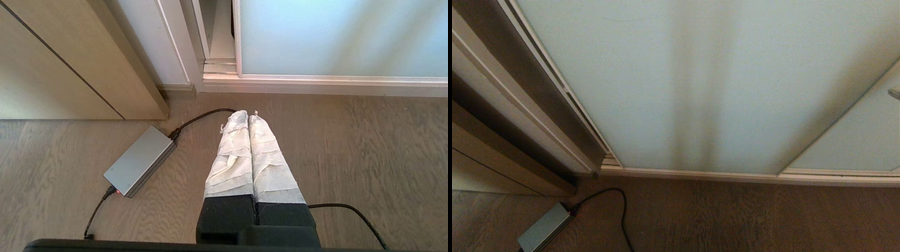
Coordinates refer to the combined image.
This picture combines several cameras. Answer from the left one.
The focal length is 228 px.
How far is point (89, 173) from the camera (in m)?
0.777
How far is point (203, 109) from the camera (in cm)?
84.3
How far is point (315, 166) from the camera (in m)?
0.727
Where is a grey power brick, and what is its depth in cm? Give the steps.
Position in the image: (140, 162)
Edges: (115, 188), (164, 134)
Size in the image = sqrt((164 - 115)**2 + (188 - 134)**2) = 73 px
Actual size ~ 21.9 cm
Depth = focal length * actual size / size in the image = 228 * 21.9 / 73 = 68.4 cm
